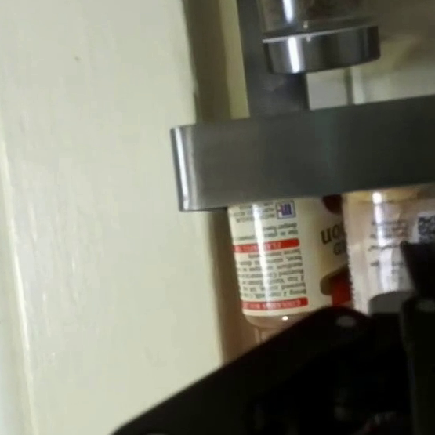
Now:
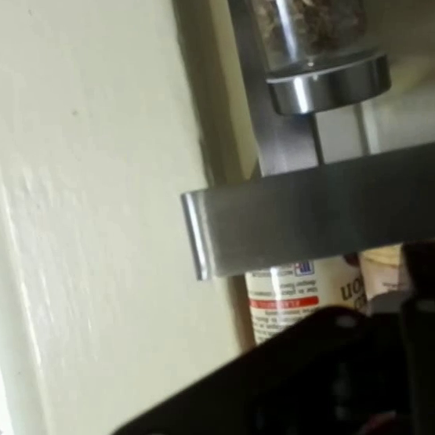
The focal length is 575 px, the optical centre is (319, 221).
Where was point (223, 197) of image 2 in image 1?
[211, 133]
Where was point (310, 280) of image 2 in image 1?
[292, 223]
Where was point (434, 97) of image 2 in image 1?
[421, 75]
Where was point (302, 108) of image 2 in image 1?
[294, 68]
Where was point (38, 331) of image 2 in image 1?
[23, 266]
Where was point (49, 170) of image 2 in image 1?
[47, 111]
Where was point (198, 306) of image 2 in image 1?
[180, 252]
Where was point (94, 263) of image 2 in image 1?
[83, 204]
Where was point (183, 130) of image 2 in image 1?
[180, 83]
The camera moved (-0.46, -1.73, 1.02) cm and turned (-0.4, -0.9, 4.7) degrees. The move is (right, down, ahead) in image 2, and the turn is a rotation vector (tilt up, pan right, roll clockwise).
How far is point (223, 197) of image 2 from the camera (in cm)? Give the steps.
Same point in image 1: (211, 133)
Lens distortion: small
Without the rotation = (211, 133) rotated by (0.4, 0.9, -4.7) degrees = (213, 138)
Disparity in y = 138 − 197 = -59 px
Pixels from centre = 138 − 221 = -83 px
Depth = (focal length × move down − pixels from centre × move ahead) ÷ disparity = (575 × (-1.73) − (-83) × 1.02) ÷ (-59) = (-994.75 − (-84.66)) ÷ (-59) = -910.09 ÷ (-59) = 15.4 cm
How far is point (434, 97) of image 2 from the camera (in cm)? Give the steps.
Same point in image 1: (421, 75)
Lens distortion: small
Without the rotation = (421, 75) rotated by (0.4, 0.9, -4.7) degrees = (418, 62)
Disparity in y = 62 − 97 = -35 px
Pixels from centre = 62 − 221 = -159 px
Depth = (focal length × move down − pixels from centre × move ahead) ÷ disparity = (575 × (-1.73) − (-159) × 1.02) ÷ (-35) = (-994.75 − (-162.18)) ÷ (-35) = -832.57 ÷ (-35) = 23.8 cm
